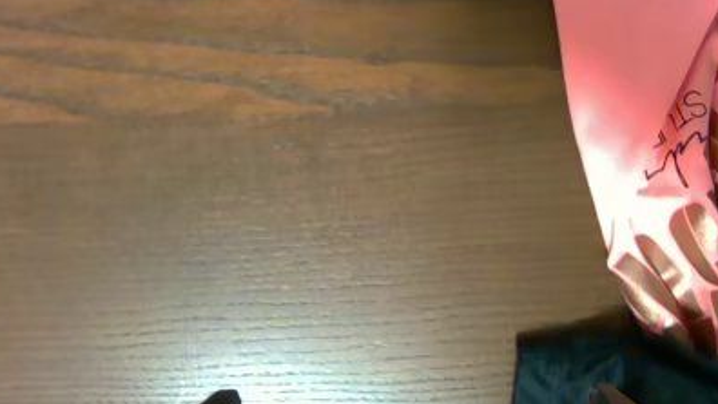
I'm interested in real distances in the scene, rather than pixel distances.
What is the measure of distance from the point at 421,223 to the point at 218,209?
88 mm

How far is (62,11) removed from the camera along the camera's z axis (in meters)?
0.262

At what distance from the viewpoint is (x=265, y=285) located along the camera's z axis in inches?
10.20

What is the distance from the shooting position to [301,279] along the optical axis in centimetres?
25.8

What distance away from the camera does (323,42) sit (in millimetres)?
256

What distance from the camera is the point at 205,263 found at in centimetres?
26.0

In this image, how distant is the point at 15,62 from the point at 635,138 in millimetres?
264

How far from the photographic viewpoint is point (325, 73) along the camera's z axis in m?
0.256

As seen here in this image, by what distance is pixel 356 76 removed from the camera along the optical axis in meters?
0.256

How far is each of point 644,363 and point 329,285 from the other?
13.5 cm

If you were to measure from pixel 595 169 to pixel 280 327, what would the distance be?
0.501ft

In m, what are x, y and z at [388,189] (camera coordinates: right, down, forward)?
(0.013, -0.005, 0.256)

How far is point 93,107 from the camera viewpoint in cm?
26.2

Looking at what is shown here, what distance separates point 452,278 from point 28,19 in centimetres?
21.2

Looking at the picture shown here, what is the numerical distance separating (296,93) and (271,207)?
5.0 cm

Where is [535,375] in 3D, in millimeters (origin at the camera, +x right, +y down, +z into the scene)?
(75, 74, 242)

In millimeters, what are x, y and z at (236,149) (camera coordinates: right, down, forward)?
(-52, -22, 259)

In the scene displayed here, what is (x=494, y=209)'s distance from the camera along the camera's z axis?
253mm
